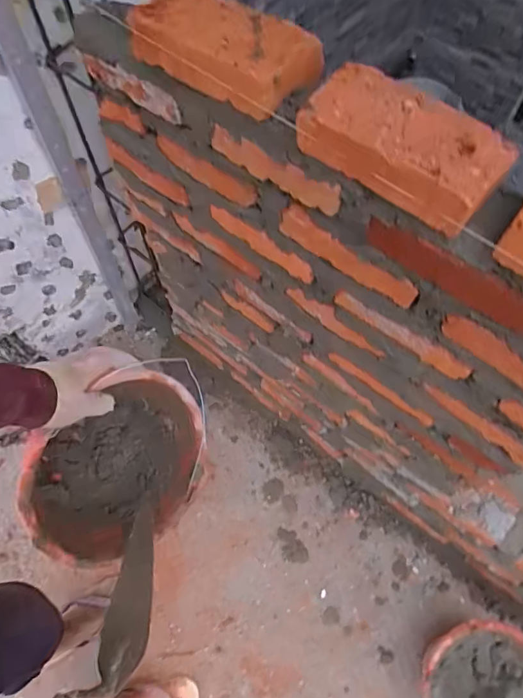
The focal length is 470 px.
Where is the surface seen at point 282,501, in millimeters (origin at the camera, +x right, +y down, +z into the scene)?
(52, 381, 1166)

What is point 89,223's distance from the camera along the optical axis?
1052 millimetres

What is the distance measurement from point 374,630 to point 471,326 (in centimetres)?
83.8

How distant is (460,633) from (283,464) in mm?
515

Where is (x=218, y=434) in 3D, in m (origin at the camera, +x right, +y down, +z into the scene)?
(-0.113, 0.223, 1.227)

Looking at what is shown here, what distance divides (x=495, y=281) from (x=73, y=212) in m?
0.87

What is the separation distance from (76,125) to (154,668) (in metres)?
1.11

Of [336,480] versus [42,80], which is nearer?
[42,80]

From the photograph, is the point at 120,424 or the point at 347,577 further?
the point at 347,577

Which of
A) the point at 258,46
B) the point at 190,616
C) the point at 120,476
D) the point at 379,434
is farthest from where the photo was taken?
the point at 190,616

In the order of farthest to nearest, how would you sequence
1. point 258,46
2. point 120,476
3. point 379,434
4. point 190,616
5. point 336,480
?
point 336,480, point 190,616, point 379,434, point 120,476, point 258,46

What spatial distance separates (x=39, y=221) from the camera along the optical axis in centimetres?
95.6

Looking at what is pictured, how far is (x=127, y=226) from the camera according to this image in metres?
1.12

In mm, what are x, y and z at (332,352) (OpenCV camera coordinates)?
(113, 6, 742)

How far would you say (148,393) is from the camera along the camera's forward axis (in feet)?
2.32

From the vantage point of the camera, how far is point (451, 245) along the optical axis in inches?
17.56

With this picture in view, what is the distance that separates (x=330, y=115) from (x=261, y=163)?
122 millimetres

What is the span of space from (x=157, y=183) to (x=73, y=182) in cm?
31.6

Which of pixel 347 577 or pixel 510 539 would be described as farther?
pixel 347 577

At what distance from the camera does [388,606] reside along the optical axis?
1064 millimetres

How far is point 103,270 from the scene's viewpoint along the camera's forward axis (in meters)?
1.20

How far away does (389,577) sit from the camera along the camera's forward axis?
1094 mm

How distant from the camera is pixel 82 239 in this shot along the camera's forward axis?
107.3cm
